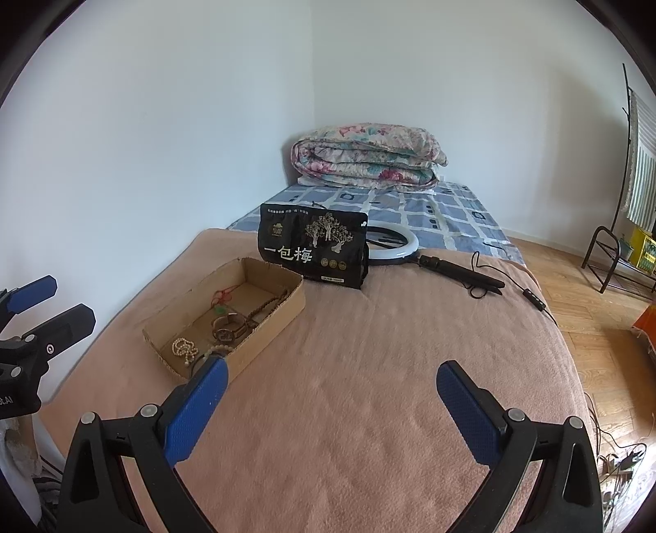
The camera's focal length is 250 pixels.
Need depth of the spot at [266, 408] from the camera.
30.1 cm
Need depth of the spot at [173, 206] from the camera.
58.4 cm
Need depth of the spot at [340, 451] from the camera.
25.3 cm
